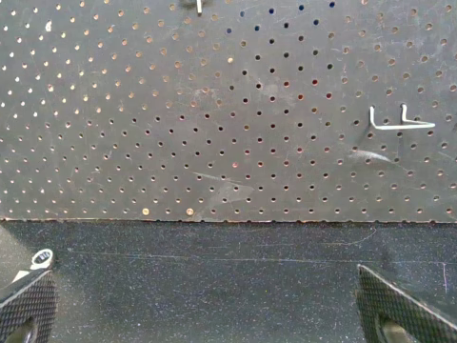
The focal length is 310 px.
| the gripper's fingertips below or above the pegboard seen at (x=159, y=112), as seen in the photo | Below. |
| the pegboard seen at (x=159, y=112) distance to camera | 12.5 inches. |
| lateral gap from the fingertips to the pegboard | Left: 2.2 inches. |
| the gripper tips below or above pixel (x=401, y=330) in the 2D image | Above. |
